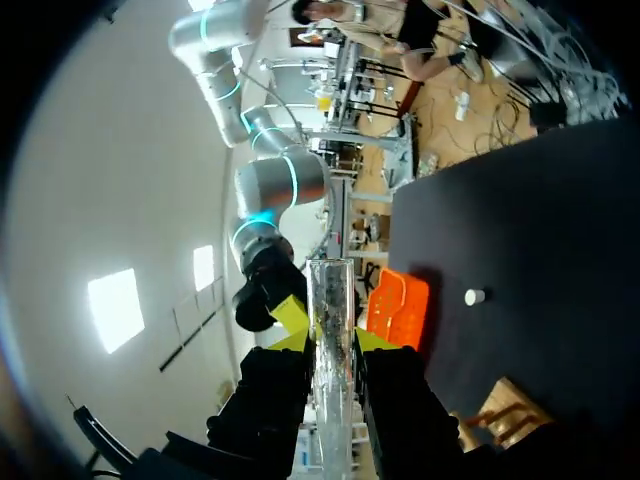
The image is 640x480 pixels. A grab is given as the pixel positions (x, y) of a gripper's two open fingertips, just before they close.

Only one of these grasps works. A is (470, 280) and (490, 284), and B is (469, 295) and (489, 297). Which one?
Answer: B

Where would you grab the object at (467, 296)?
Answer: [[478, 282], [479, 311]]

